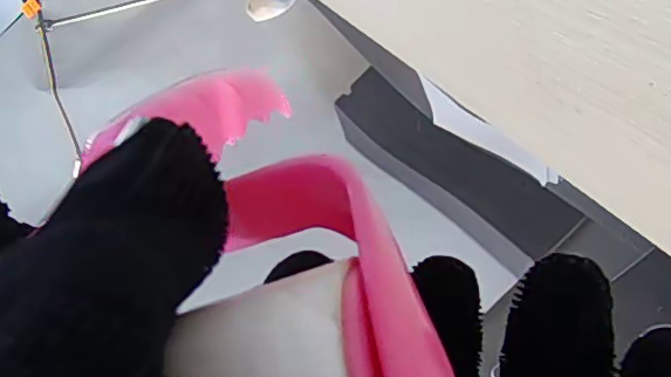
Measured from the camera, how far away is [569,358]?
11.4 centimetres

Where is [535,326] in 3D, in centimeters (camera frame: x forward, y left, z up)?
(12.0, -3.8, -2.6)

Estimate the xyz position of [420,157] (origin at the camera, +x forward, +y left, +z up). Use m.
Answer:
(0.727, -0.095, 0.032)

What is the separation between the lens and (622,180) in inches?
16.44

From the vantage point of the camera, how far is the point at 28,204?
2.922 feet

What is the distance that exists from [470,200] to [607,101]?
301 mm

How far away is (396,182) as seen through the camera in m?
0.719

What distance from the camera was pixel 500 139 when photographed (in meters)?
0.657

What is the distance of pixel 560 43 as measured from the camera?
1.187 feet

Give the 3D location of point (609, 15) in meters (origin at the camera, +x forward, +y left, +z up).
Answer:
(0.304, -0.125, 0.077)

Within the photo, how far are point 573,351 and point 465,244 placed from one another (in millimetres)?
517

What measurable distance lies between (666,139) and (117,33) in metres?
0.765

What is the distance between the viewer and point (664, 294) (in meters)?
0.506

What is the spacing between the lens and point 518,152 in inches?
25.40

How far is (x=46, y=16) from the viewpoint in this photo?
93.9 cm

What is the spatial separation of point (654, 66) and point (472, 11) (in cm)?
15.1

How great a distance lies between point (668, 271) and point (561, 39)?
0.862 ft
